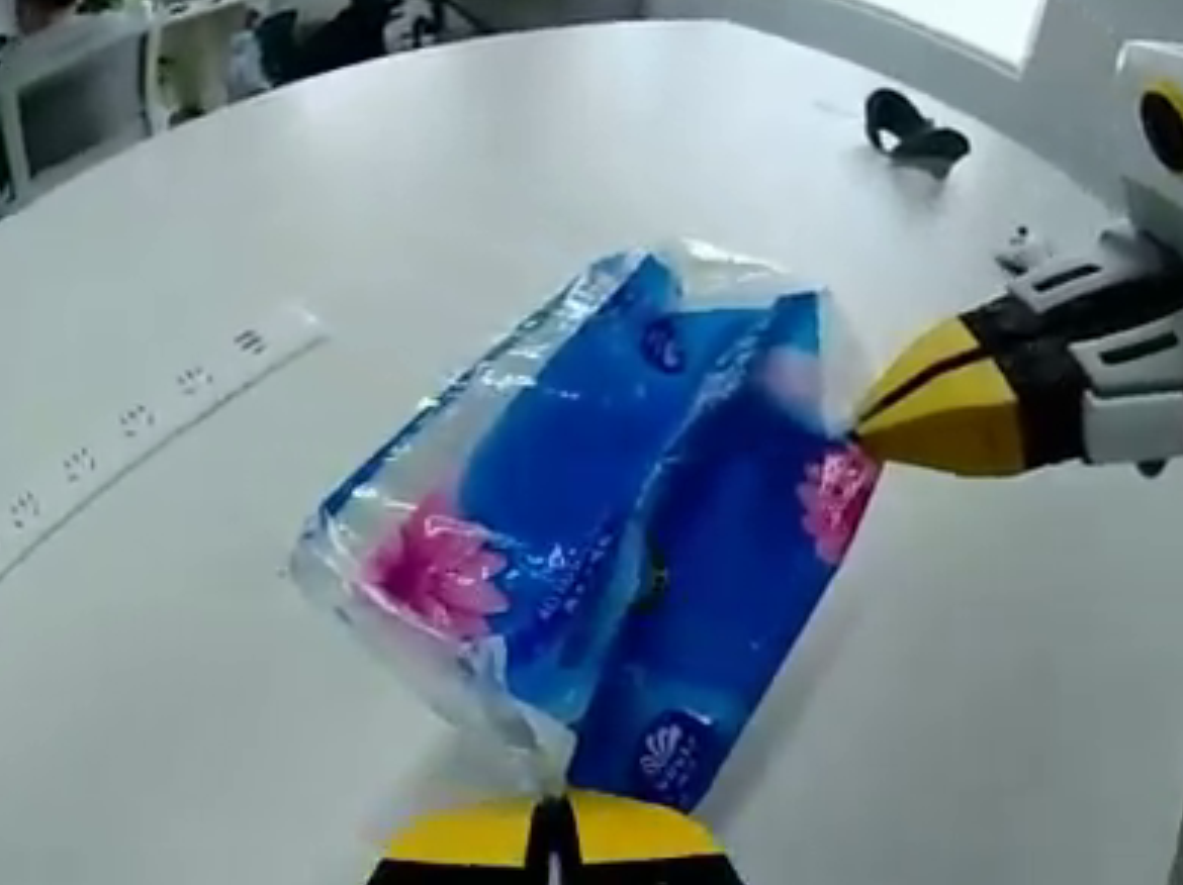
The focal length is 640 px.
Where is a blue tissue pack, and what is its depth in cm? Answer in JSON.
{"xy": [593, 537], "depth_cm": 13.7}
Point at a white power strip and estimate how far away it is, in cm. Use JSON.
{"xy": [128, 453], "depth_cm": 29.7}
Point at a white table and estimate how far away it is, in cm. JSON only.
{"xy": [107, 689], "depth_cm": 22.1}
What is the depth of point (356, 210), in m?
0.450
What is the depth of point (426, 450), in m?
0.148
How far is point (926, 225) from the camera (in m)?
0.517
